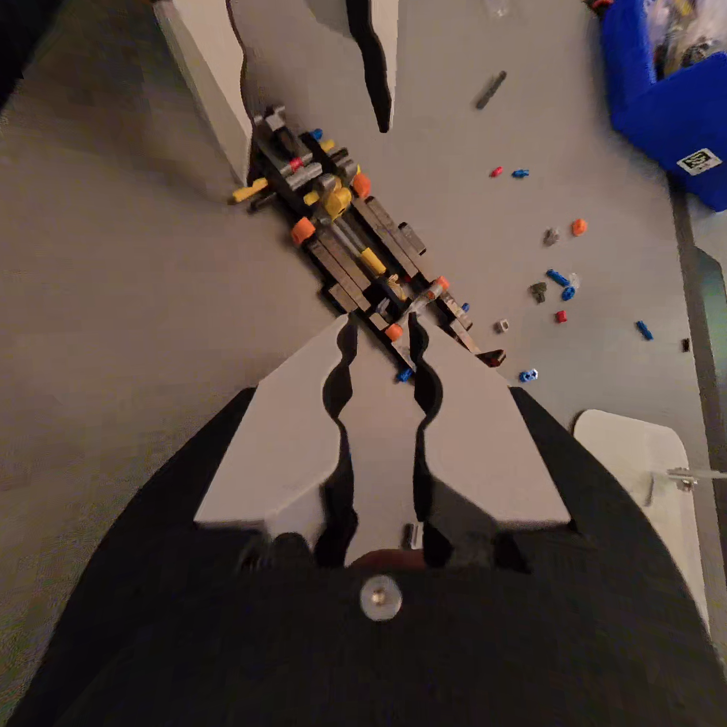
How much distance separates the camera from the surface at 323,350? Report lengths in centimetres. around 10.9 cm
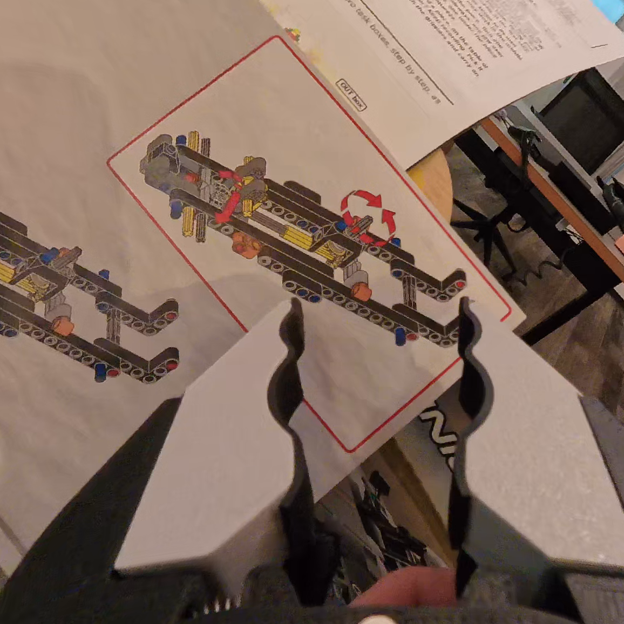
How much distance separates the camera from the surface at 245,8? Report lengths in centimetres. around 18.7 cm
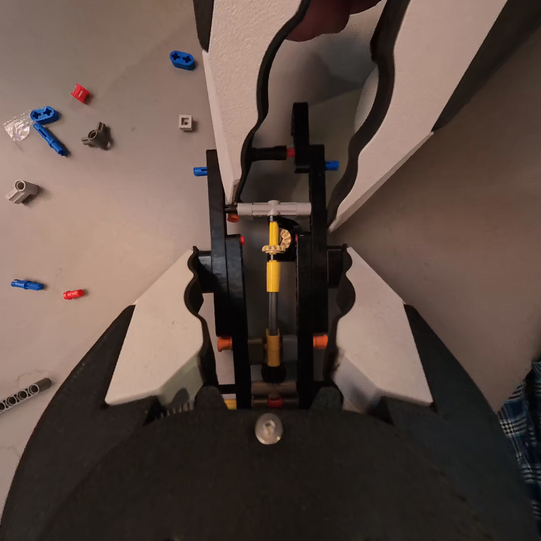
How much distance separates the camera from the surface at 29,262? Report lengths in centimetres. around 15.1 cm
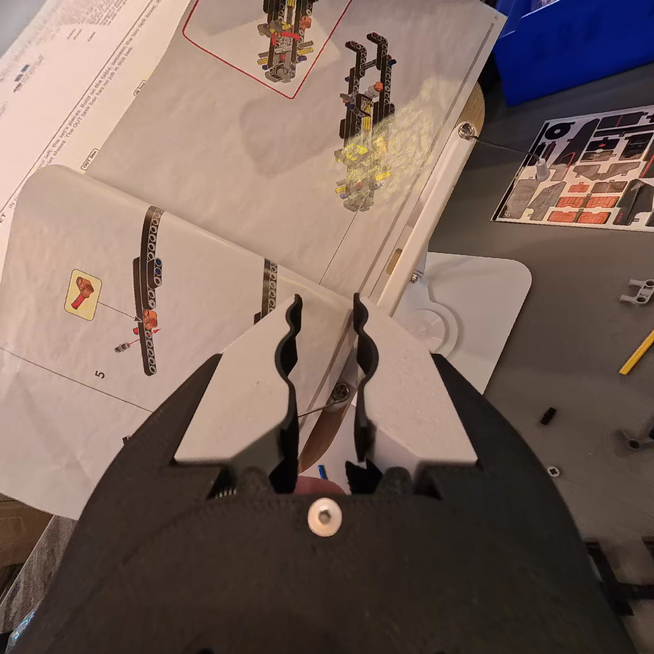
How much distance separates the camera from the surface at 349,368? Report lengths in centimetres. around 15.9 cm
